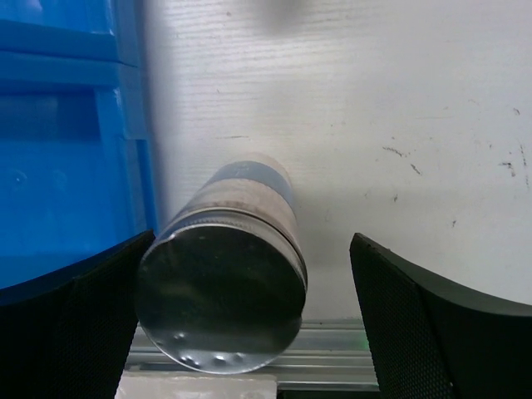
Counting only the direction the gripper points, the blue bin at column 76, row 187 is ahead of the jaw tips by 8.5 cm.
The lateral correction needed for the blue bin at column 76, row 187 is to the left.
